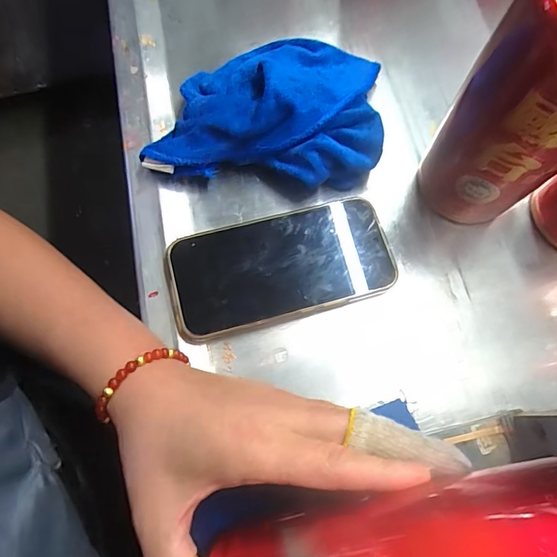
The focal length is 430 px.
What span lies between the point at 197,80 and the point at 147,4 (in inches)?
4.59

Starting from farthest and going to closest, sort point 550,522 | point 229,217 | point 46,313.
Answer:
point 229,217 → point 46,313 → point 550,522

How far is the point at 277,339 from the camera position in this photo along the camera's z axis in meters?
0.310

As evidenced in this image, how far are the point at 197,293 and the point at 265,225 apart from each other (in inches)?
2.81

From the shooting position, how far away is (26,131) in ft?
3.847

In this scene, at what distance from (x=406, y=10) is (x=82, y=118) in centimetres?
98.8

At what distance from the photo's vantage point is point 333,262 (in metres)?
0.313

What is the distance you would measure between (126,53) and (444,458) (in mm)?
390

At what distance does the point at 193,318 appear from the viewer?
29.5 centimetres

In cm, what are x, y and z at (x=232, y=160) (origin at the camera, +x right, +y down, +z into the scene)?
(-3.5, -9.1, 33.1)

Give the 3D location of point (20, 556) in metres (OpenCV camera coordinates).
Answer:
(-0.119, 0.128, 0.200)

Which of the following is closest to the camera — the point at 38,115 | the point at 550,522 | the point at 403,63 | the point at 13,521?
the point at 550,522

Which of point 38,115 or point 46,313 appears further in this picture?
point 38,115

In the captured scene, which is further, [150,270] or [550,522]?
[150,270]

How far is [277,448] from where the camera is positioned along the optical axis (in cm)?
20.1

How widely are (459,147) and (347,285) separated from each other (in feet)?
0.383

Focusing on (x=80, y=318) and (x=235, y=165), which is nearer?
(x=80, y=318)

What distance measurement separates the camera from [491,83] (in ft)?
0.800

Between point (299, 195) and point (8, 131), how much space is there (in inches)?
46.24

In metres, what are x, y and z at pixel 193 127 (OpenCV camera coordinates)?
(-0.065, -0.115, 0.325)

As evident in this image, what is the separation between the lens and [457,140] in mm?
280

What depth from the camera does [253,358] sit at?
1.004ft

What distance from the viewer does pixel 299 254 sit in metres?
0.313
